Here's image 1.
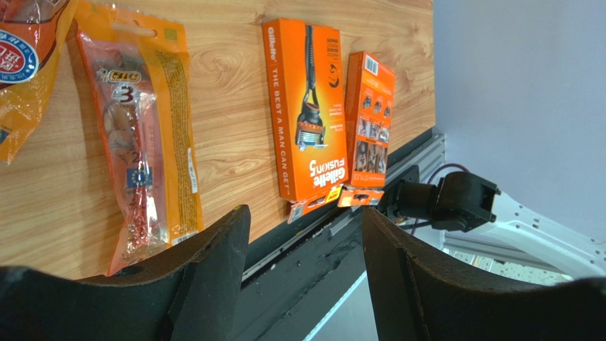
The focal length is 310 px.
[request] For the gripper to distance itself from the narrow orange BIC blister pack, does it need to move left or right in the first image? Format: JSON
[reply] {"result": "right"}
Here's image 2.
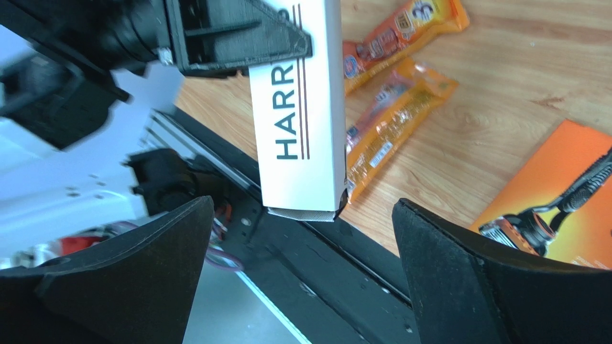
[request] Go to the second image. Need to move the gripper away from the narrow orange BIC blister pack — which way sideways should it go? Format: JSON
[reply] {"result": "left"}
